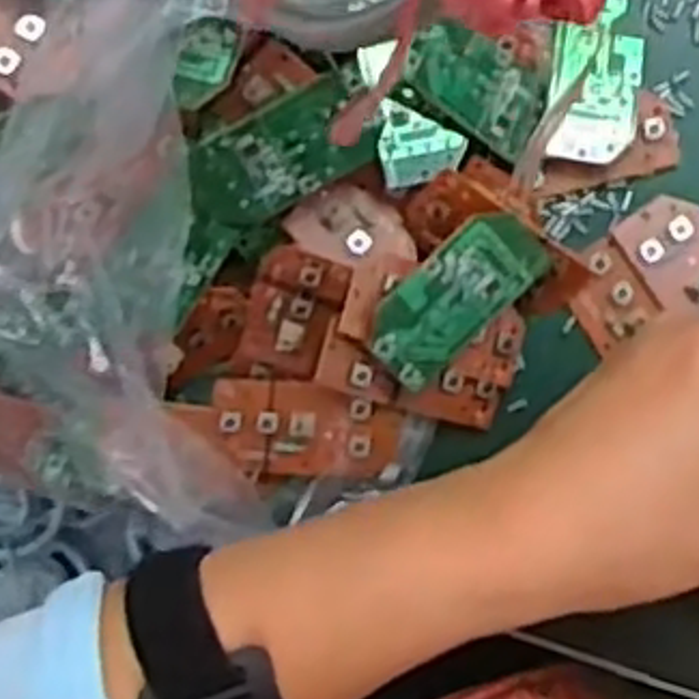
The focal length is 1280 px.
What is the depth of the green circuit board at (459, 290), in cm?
39.4
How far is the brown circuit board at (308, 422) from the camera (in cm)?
40.8
